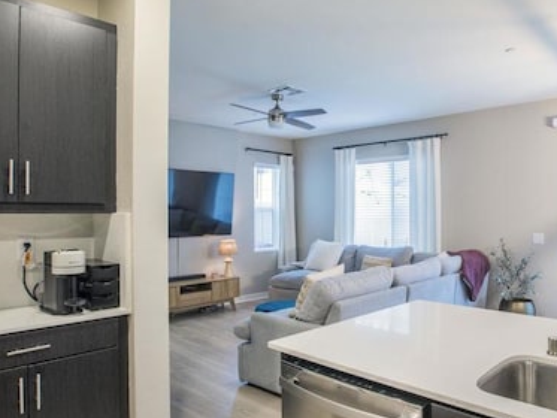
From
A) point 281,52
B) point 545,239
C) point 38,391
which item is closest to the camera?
point 38,391

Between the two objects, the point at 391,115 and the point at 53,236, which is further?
the point at 391,115

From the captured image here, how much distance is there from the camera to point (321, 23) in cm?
305

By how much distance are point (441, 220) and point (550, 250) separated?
1.43 meters

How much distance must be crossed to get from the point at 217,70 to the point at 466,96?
2.68 m

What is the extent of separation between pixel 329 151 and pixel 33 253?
5.16m

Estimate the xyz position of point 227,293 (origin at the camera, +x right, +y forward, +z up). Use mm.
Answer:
(-647, 6245, -1160)

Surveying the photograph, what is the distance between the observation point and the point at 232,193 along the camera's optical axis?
6.59 meters

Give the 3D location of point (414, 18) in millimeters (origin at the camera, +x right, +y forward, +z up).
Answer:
(919, 2866, 1277)

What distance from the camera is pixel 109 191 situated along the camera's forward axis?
99.1 inches

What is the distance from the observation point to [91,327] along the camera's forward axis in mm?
2311

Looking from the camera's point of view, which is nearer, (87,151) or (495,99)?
(87,151)

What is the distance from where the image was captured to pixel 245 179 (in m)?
7.08

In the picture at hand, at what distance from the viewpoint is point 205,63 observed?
4.01 meters

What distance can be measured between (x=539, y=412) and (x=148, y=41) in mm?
2363

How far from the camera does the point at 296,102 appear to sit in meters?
5.19

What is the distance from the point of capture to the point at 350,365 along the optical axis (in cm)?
138

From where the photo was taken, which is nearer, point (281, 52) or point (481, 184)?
point (281, 52)

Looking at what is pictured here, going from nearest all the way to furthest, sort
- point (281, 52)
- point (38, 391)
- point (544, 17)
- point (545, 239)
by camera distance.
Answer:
point (38, 391) < point (544, 17) < point (281, 52) < point (545, 239)

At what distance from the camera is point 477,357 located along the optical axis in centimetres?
137

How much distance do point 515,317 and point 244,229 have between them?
17.8 feet

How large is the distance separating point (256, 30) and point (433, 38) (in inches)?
51.2

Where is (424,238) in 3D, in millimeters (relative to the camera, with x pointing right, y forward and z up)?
(2012, 5771, -398)
